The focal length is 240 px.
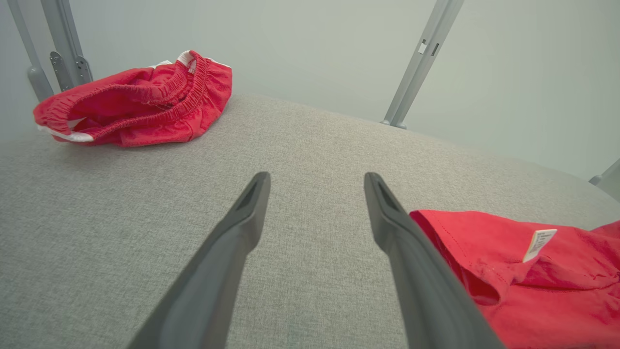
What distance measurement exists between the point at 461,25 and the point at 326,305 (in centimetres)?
75.9

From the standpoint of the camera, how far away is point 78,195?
0.193 meters

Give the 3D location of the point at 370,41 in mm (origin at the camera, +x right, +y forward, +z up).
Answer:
(166, 650, 348)

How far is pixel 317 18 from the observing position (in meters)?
0.611

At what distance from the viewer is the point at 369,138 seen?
37.5 centimetres

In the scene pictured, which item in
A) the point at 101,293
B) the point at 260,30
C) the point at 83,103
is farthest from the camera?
the point at 260,30

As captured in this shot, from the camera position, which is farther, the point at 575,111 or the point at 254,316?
the point at 575,111

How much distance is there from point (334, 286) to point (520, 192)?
1.153 ft

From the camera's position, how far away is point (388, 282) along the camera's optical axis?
0.640ft

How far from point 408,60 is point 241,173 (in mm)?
646

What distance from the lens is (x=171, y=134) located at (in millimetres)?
255

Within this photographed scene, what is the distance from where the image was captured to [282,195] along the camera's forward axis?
23.9 centimetres

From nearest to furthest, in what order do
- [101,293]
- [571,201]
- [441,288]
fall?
1. [441,288]
2. [101,293]
3. [571,201]

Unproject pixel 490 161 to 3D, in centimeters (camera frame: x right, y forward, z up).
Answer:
(32.5, 41.9, 1.1)

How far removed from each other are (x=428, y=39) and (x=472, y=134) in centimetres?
38.5

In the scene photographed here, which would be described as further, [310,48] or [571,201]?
[310,48]

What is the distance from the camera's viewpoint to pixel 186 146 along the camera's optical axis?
0.264 metres

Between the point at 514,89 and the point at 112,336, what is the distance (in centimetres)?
101.4

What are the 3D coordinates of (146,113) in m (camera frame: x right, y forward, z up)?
(-0.169, 0.241, 0.056)

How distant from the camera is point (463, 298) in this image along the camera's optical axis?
5.8 centimetres

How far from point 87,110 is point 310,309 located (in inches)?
9.95

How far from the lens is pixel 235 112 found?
13.66 inches

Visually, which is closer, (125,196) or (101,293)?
(101,293)
